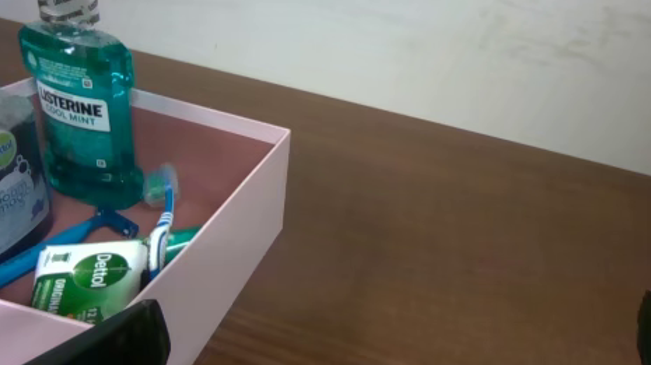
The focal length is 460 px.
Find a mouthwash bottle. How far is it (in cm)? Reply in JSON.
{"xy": [76, 59], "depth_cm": 29.1}
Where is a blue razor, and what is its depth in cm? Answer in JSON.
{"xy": [114, 220], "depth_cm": 33.9}
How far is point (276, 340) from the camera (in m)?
0.286
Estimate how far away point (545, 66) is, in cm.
57.1
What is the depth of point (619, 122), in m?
0.588
